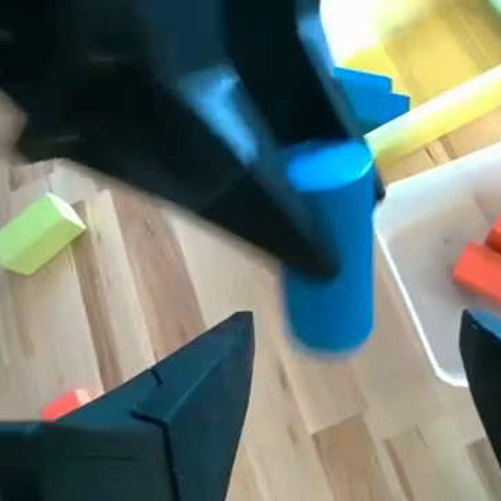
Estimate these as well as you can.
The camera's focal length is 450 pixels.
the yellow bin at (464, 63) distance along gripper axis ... 31.4 centimeters
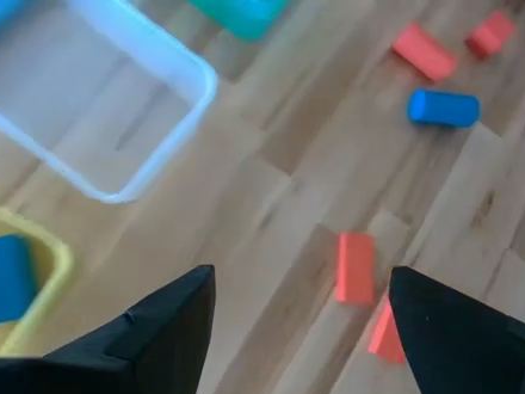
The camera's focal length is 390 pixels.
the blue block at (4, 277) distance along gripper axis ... 14.3 centimeters
